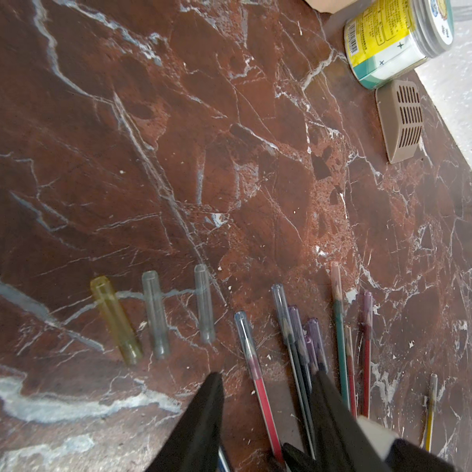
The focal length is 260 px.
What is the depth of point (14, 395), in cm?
11.8
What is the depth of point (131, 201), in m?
0.154
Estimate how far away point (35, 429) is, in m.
0.122
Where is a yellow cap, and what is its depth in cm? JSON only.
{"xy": [116, 323], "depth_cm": 14.1}
